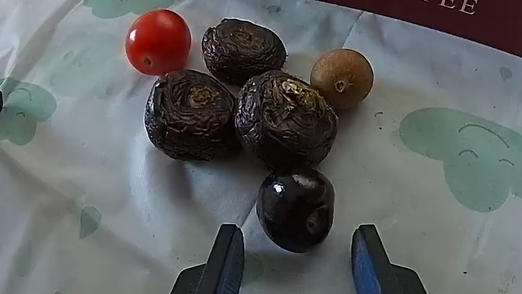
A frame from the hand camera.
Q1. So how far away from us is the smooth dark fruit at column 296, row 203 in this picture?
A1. Around 11.4 cm.

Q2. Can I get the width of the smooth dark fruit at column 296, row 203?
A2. Around 2.4 cm.

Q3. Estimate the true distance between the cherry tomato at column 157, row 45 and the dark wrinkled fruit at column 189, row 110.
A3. Around 4.5 cm.

